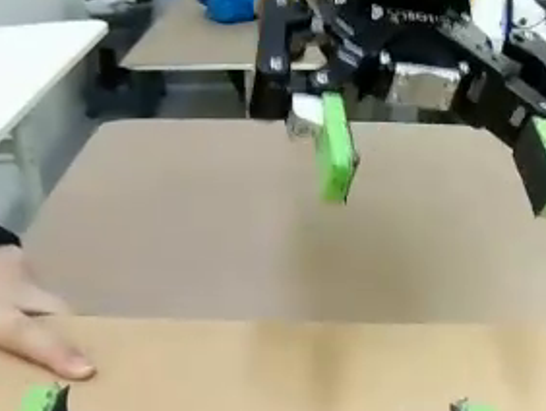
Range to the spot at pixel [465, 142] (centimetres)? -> About 77.5cm
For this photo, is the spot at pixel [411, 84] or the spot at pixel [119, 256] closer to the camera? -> The spot at pixel [411, 84]
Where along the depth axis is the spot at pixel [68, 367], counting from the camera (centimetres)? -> About 32.6cm
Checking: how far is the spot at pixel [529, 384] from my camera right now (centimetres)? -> About 31.2cm
